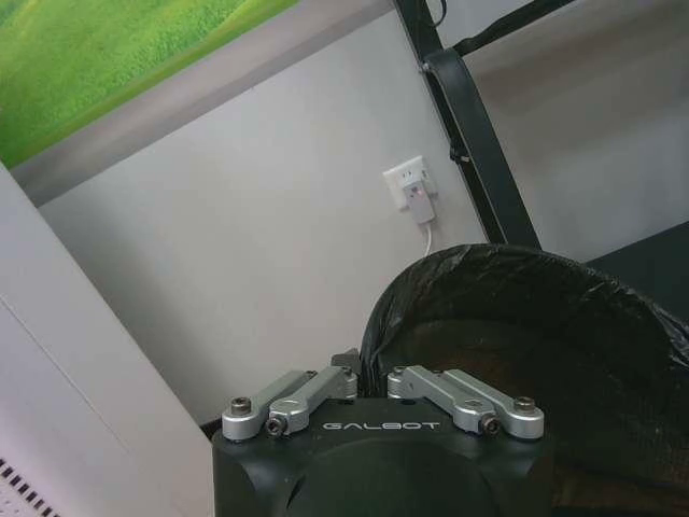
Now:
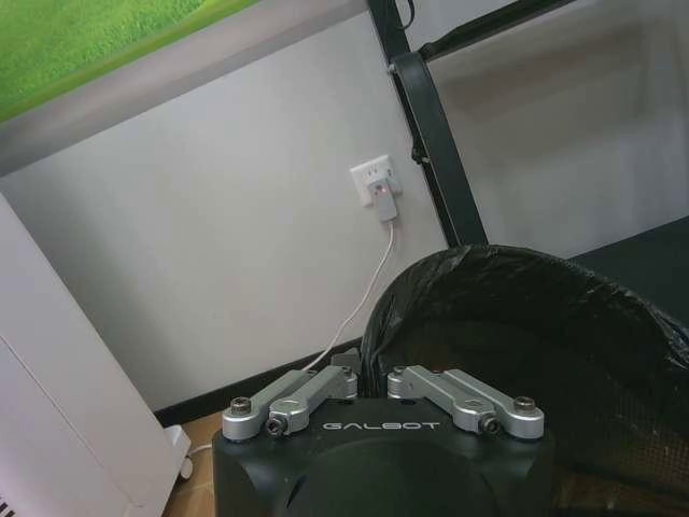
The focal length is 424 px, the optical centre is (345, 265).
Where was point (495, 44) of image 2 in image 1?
[529, 32]
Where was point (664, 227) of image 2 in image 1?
out of view
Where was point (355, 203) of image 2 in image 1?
[390, 206]
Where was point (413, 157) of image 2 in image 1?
[452, 157]
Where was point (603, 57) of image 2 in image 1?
[647, 35]
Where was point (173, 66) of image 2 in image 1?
[202, 82]
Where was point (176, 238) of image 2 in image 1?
[212, 253]
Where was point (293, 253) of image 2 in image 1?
[330, 261]
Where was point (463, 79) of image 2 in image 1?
[497, 71]
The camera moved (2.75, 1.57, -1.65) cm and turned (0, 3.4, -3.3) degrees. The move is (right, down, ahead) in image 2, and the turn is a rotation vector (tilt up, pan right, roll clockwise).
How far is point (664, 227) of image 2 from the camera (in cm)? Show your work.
Match in image 1: out of view, so can't triangulate
Depth ≈ 87.2 cm
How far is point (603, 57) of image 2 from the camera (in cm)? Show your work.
Match in image 1: (647, 35)
Lens distortion: small
Corrected for the turn = (647, 35) rotated by (0, -3.4, 3.3) degrees = (623, 60)
Shift in x = 623 − 603 = 20 px
Pixels from centre = 623 − 345 = 278 px
Depth = (focal length × move right − pixels from centre × move ahead) / shift = (424 × 2.75 − 278 × (-1.65)) / 20 = (1166 − (-458.7)) / 20 = 1624.7 / 20 = 81.2 cm
